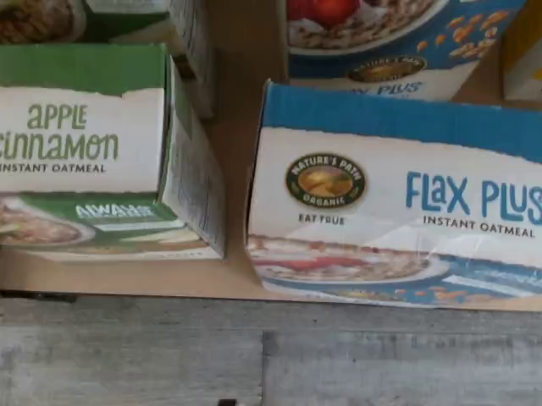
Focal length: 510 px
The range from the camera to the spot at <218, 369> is 45.2 centimeters.
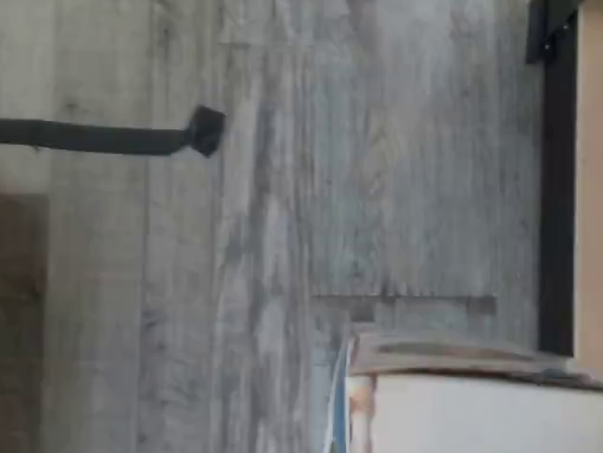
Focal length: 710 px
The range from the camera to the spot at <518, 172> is 50.9 centimeters.
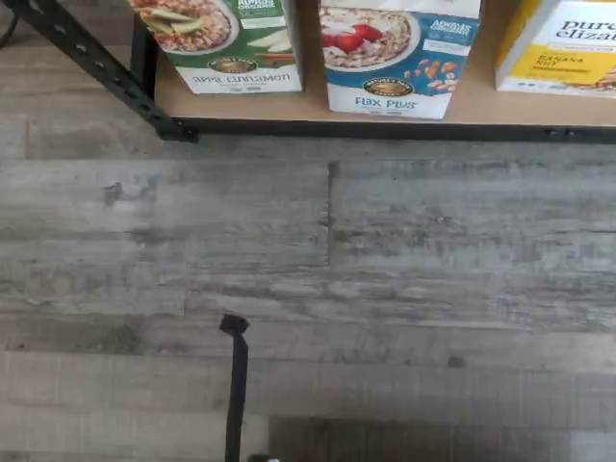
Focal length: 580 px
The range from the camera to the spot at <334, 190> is 72.3 centimeters.
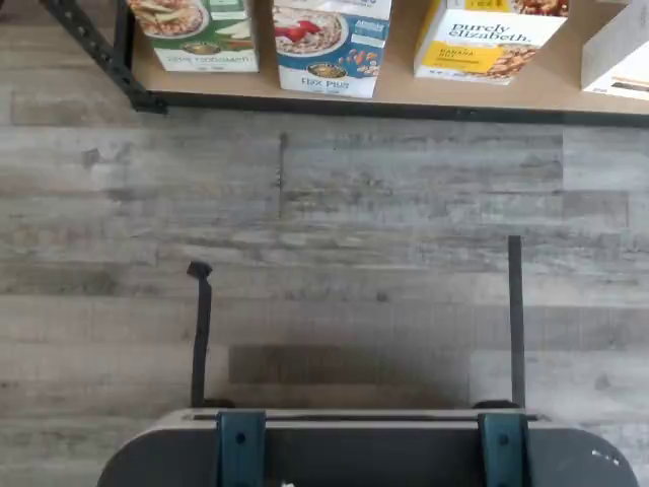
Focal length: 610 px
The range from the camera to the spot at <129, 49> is 81.9 centimeters.
